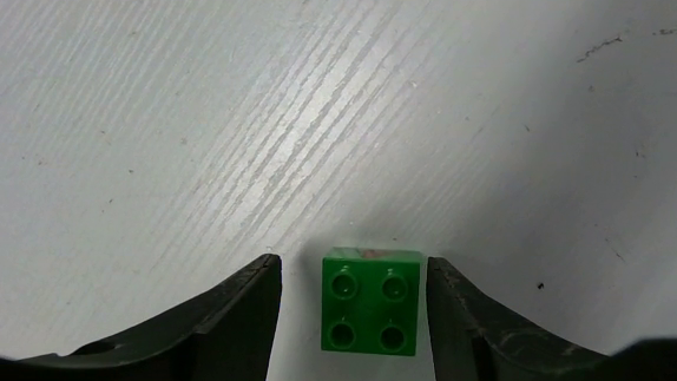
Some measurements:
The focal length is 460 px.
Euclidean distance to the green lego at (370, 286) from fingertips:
12 millimeters
